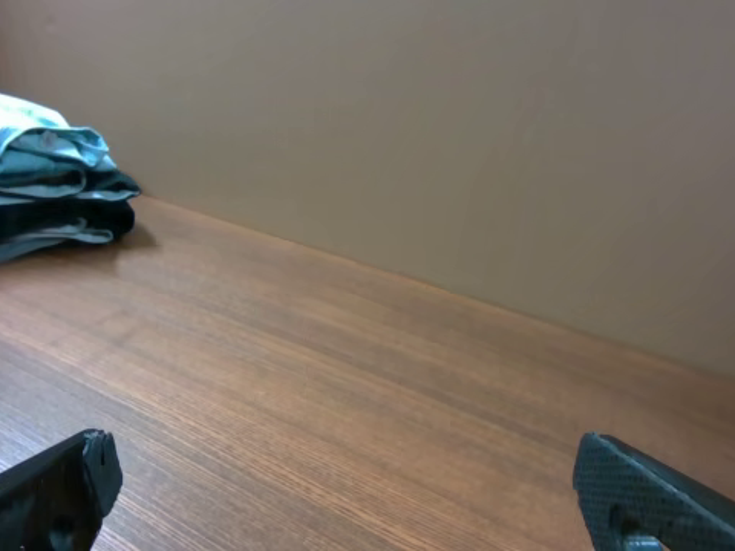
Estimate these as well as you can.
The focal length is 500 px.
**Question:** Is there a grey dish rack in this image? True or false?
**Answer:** false

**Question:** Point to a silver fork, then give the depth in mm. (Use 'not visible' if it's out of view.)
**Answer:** not visible

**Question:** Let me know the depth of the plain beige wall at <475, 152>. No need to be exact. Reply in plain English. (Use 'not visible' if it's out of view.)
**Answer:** 574 mm.

